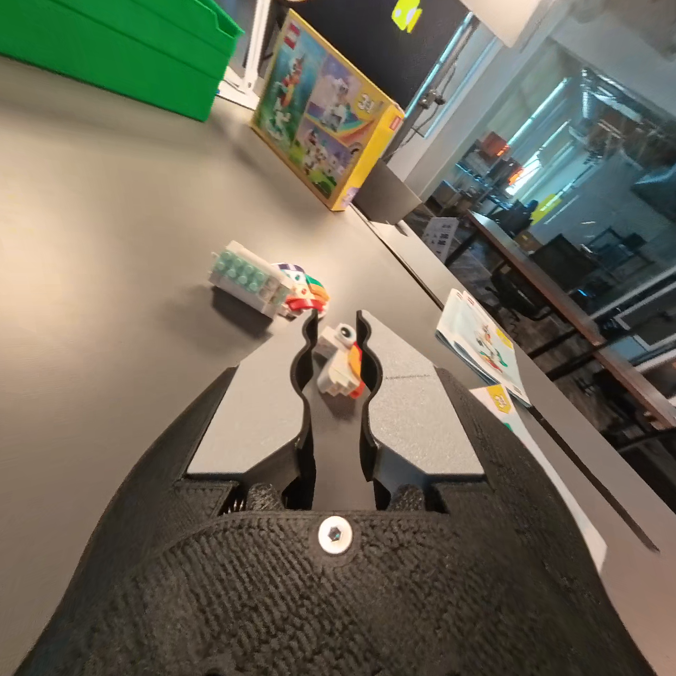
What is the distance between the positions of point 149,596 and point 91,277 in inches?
6.81

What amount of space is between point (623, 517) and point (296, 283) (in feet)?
1.496

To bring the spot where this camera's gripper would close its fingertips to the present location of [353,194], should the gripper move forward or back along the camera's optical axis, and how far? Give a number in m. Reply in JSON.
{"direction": "forward", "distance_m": 0.266}

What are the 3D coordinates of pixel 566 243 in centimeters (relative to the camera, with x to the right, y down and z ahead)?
(205.6, -84.8, 255.3)

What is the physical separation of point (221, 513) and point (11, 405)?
0.379 ft

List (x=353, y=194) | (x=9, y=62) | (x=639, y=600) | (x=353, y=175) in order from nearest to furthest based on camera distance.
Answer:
1. (x=9, y=62)
2. (x=639, y=600)
3. (x=353, y=175)
4. (x=353, y=194)

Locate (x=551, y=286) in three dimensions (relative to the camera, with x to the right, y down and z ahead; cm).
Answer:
(157.7, -38.4, 209.8)

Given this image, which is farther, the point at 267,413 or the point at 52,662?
the point at 267,413

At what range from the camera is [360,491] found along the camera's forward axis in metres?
0.167

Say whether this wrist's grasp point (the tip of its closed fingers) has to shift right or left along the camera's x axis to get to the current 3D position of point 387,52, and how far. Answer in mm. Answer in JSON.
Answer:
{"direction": "right", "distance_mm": 273}

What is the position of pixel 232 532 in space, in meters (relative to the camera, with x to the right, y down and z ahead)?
(-0.019, 0.035, 0.051)

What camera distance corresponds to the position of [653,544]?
328 mm

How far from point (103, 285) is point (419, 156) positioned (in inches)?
221.04

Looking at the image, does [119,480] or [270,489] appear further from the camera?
[119,480]

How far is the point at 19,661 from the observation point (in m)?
0.079

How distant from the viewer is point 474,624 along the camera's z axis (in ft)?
0.133

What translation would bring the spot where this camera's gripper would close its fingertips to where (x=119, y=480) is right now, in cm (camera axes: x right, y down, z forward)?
(-8.7, 7.0, -4.0)

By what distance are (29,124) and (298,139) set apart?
28.7cm

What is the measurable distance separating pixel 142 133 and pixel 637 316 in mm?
2148

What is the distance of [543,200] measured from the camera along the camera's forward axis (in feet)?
16.074

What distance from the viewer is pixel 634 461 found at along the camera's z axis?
1.434 m

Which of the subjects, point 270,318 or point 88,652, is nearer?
point 88,652

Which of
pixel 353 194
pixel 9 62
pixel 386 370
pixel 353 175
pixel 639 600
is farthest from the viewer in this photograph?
pixel 353 194

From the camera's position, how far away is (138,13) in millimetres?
248

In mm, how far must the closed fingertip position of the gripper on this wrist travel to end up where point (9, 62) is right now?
345

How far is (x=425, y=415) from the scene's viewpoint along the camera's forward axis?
7.8 cm

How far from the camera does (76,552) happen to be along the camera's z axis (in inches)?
3.80
